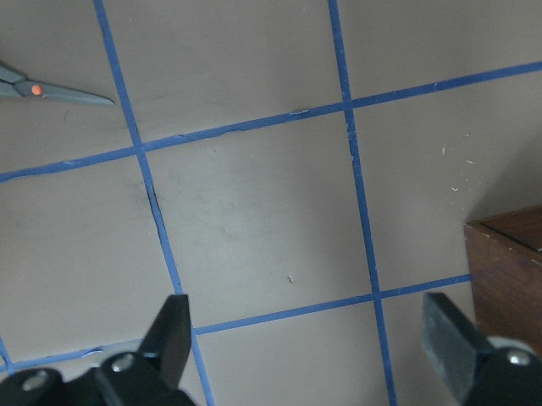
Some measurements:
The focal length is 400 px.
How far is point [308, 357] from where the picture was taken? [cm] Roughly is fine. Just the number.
50
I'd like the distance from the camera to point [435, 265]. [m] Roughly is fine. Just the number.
0.48
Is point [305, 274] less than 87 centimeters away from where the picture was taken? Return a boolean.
true
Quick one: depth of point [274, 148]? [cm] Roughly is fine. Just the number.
44
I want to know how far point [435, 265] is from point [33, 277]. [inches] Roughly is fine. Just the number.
19
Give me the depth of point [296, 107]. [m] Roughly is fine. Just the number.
0.43
